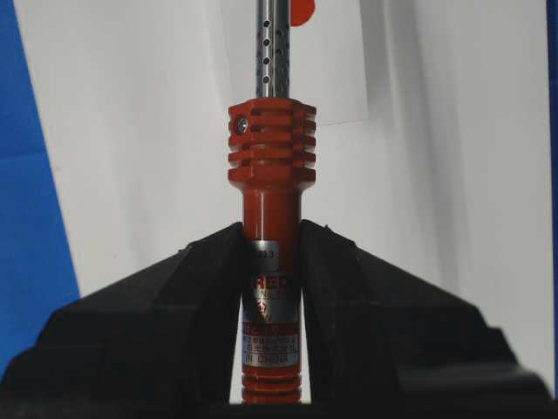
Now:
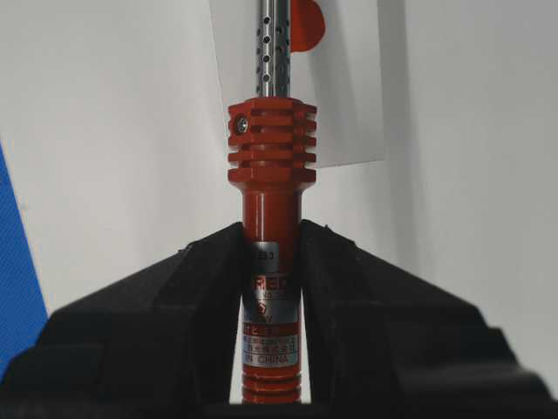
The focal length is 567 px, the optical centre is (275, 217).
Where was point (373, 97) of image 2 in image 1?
[357, 65]
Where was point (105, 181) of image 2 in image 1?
[127, 146]
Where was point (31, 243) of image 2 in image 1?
[61, 202]
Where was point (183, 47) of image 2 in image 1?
[195, 29]
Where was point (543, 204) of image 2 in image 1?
[511, 165]
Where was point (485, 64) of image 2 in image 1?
[454, 41]
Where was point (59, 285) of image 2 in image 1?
[85, 241]
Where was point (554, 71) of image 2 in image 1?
[514, 46]
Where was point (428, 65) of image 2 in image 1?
[405, 43]
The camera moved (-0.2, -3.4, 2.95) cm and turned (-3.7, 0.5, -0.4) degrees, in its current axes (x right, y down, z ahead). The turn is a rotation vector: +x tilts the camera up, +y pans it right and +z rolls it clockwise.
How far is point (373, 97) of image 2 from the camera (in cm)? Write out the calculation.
Match in image 1: (357, 65)
Lens distortion: small
Without the rotation = (357, 65) rotated by (3.7, -0.5, 0.4) degrees = (355, 26)
Shift in y = 26 - 97 = -71 px
Pixels from centre = 26 - 217 = -191 px
Depth = (focal length * move down - pixels from centre * move ahead) / shift = (567 * (-3.4) - (-191) * 2.95) / (-71) = (-1927.8 - (-563.45)) / (-71) = -1364.35 / (-71) = 19.2 cm
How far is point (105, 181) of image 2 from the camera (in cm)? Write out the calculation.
Match in image 1: (127, 146)
Lens distortion: small
Without the rotation = (127, 146) rotated by (3.7, -0.5, 0.4) degrees = (121, 107)
Shift in y = 107 - 181 = -74 px
Pixels from centre = 107 - 217 = -110 px
Depth = (focal length * move down - pixels from centre * move ahead) / shift = (567 * (-3.4) - (-110) * 2.95) / (-74) = (-1927.8 - (-324.5)) / (-74) = -1603.3 / (-74) = 21.7 cm
